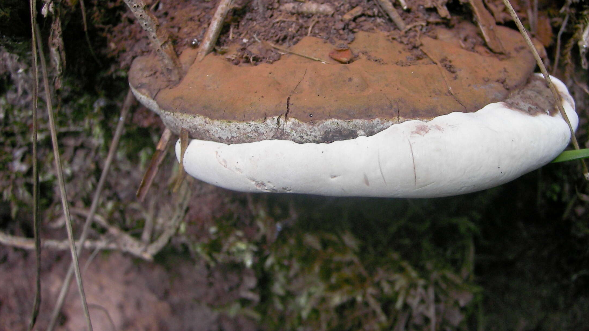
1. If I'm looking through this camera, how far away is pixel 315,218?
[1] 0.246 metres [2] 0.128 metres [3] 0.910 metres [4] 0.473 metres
1
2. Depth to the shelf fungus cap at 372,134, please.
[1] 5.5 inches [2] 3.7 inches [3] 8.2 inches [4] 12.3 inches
1
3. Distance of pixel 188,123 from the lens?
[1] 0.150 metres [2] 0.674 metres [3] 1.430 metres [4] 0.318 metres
1
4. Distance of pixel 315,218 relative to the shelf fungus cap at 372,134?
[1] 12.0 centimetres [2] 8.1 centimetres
1
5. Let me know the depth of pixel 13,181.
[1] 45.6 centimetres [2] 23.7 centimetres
2
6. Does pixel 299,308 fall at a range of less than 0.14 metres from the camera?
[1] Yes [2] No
2
